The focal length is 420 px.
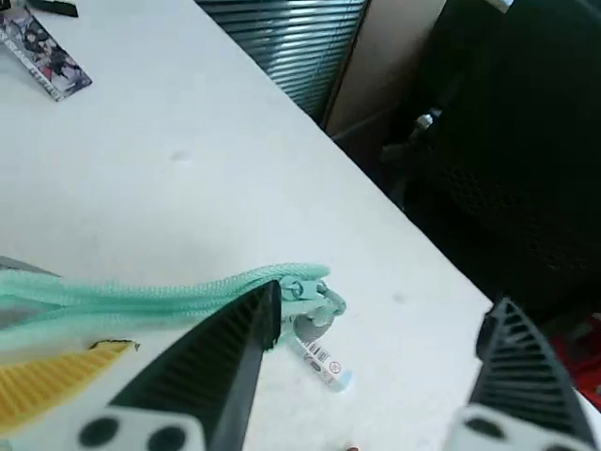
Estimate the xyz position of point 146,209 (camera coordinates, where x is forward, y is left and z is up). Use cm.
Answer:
(38.9, 15.1, 1.5)

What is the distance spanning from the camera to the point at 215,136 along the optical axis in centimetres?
47.2

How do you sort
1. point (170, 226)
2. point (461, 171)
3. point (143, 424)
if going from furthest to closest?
point (461, 171) → point (170, 226) → point (143, 424)

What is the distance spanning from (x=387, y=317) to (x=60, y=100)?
0.388m

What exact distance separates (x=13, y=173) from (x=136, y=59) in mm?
207

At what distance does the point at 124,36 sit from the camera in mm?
510

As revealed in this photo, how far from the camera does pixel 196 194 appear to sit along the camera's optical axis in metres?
0.419

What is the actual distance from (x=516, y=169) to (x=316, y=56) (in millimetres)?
581

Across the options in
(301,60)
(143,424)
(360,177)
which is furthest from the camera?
(301,60)

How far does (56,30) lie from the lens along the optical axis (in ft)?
1.558

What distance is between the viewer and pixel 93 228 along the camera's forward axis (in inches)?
14.18

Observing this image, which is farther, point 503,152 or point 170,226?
point 503,152

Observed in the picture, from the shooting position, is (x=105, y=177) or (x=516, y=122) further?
(x=516, y=122)

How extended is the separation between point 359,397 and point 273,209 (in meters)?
0.199

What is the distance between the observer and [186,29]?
561mm

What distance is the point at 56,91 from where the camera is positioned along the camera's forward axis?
1.383ft

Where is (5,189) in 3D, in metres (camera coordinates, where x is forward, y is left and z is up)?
(0.350, 0.252, 0.030)

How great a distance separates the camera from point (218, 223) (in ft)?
1.342

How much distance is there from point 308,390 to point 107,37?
0.453m

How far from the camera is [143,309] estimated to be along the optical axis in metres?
0.138

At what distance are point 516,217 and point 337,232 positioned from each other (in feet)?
1.220

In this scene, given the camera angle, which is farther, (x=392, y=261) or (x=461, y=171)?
(x=461, y=171)

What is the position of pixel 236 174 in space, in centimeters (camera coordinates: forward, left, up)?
(45.2, 7.9, 5.5)
